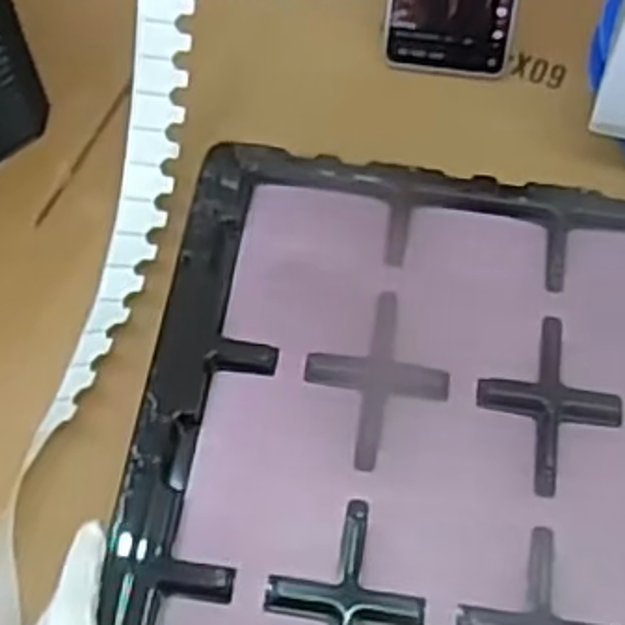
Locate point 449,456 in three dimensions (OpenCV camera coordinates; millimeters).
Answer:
(63, 66, 486)

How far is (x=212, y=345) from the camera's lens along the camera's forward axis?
20.13 inches

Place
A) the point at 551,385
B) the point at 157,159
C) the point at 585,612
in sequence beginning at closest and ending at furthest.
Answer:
the point at 585,612, the point at 551,385, the point at 157,159

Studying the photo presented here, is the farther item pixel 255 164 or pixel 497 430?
pixel 255 164

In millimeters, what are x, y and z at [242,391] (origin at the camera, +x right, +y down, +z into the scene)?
(-33, 37, 503)

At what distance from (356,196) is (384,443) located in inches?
5.16

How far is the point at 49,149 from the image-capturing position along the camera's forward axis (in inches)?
24.98

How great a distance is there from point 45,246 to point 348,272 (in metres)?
0.192

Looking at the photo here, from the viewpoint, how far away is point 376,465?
1.596 ft

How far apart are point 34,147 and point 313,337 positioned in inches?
9.23

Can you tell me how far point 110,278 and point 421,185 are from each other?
17.9 centimetres

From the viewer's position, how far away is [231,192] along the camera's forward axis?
21.36 inches

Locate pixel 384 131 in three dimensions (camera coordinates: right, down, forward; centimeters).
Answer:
(4.2, -10.7, 61.6)

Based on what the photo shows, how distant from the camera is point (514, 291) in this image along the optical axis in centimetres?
52.5

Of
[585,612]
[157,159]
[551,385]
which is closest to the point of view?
[585,612]

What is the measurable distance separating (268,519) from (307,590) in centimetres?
3.6

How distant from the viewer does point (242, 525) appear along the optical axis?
474 millimetres

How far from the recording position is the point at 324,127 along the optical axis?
61.3 cm

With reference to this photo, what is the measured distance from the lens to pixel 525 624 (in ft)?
1.476

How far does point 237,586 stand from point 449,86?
0.339 metres

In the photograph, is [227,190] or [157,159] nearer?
[227,190]

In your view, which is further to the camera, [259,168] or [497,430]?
[259,168]

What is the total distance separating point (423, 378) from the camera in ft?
1.646
